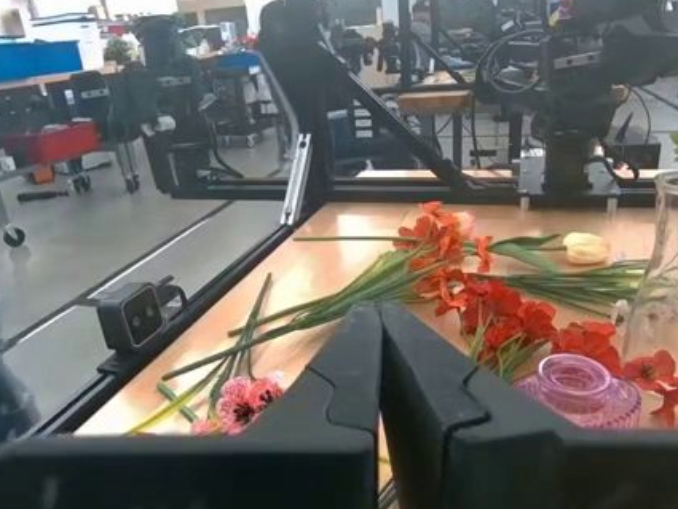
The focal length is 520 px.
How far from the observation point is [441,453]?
0.218ft

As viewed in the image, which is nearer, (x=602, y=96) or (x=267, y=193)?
(x=602, y=96)

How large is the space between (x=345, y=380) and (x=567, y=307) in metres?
0.443

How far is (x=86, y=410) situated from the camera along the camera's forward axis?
15.16 inches

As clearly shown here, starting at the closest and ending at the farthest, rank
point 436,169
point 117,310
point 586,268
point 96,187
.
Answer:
point 117,310 < point 586,268 < point 436,169 < point 96,187

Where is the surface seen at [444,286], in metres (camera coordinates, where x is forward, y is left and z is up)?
(0.429, -0.087, -0.026)

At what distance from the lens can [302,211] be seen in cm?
75.4

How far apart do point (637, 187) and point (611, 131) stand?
8.1cm

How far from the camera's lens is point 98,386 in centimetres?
40.5

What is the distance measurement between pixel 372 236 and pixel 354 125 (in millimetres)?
252

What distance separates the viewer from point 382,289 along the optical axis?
1.519 feet

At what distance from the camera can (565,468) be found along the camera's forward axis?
0.037m

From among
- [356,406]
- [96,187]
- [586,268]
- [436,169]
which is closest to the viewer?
[356,406]

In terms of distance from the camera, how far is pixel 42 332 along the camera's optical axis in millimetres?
2098

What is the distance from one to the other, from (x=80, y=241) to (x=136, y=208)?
581mm

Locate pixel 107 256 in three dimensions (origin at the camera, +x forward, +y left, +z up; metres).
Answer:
(2.796, 1.266, -0.007)

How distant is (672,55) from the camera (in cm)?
46.4

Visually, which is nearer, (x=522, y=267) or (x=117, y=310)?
(x=117, y=310)

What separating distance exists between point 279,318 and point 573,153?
0.453 metres

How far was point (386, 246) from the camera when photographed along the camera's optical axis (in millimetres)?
623

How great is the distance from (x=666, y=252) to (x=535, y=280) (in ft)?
0.543

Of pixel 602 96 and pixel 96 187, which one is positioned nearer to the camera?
pixel 602 96

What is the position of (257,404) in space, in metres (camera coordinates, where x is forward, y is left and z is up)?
(0.236, 0.037, -0.068)
